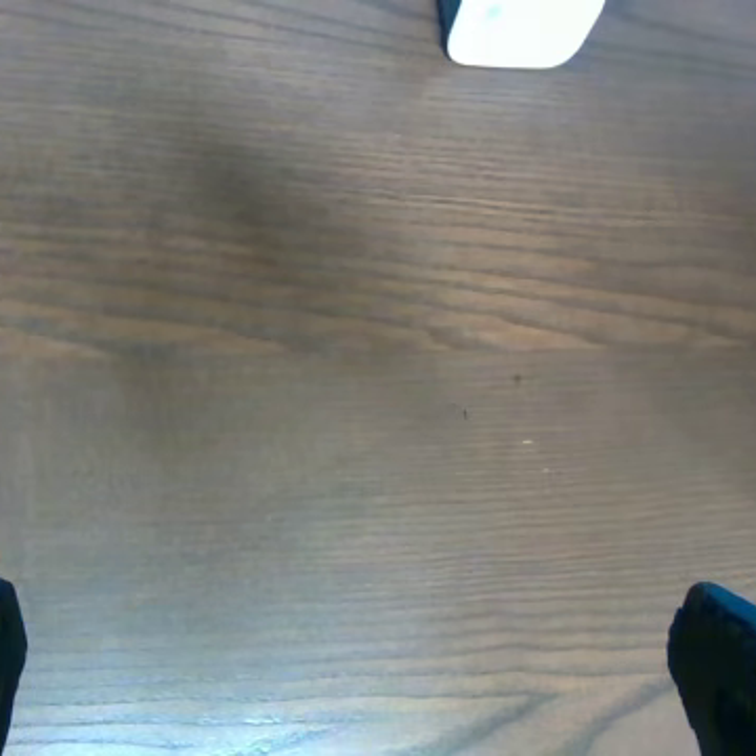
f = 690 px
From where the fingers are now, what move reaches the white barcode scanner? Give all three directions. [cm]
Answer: 9.3 cm to the right, 7.5 cm up, 38.8 cm forward.
